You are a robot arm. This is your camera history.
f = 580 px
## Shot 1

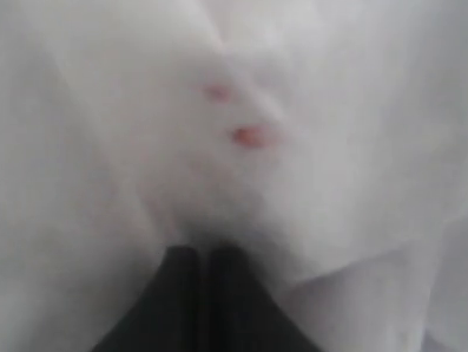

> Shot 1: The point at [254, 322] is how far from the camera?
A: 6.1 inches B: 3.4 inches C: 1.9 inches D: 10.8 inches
B: 3.4 inches
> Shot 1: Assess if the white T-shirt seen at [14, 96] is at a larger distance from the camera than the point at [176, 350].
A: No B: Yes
B: Yes
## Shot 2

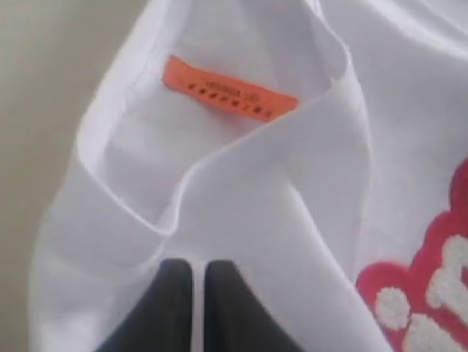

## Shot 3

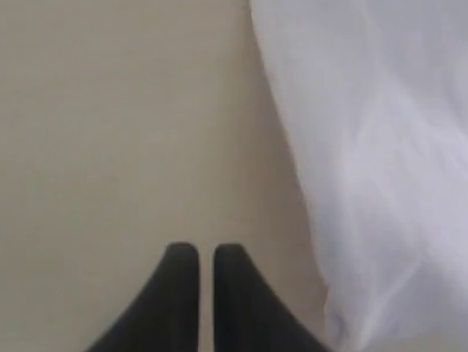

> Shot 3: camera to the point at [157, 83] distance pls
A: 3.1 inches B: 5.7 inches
B: 5.7 inches
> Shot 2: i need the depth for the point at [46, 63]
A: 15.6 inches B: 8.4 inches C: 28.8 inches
B: 8.4 inches
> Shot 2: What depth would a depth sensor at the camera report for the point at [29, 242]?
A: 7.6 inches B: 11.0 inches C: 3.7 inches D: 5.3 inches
A: 7.6 inches
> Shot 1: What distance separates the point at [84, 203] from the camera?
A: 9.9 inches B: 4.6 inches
B: 4.6 inches
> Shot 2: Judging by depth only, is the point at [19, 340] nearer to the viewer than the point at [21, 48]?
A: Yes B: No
A: Yes
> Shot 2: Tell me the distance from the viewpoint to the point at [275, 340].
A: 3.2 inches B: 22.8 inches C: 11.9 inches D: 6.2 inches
A: 3.2 inches
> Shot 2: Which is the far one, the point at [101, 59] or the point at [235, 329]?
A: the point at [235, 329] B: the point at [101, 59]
B: the point at [101, 59]
